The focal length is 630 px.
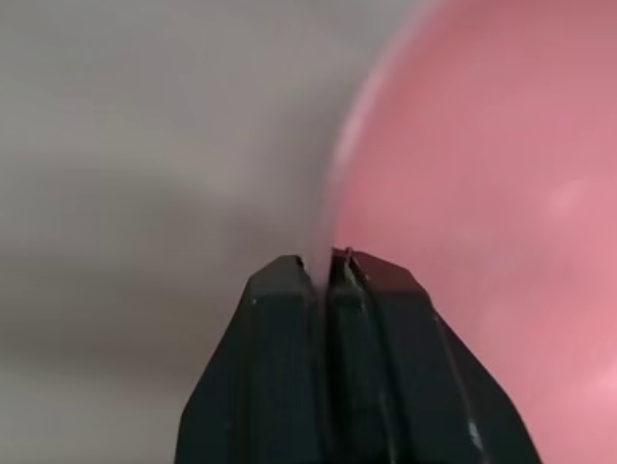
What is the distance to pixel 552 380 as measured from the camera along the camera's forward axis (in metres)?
0.14

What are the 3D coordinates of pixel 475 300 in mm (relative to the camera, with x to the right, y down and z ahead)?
(34, 14, 131)

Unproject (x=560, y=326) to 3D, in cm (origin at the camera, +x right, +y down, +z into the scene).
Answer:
(5.4, 2.0, 14.0)

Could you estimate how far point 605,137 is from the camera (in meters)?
0.13

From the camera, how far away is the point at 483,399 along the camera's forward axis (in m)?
0.07

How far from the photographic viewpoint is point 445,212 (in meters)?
0.12

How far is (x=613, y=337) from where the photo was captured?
0.14m

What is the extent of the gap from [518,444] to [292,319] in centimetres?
2.6

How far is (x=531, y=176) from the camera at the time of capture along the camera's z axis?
131mm

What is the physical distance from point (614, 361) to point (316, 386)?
0.10 m

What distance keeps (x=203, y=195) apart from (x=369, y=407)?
0.332ft

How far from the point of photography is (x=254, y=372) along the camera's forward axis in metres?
0.07

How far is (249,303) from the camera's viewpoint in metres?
0.07

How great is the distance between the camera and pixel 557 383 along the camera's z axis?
0.14 m

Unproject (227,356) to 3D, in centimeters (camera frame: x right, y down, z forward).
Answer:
(-0.9, 1.4, 7.0)

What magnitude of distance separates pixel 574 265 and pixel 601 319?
14 mm
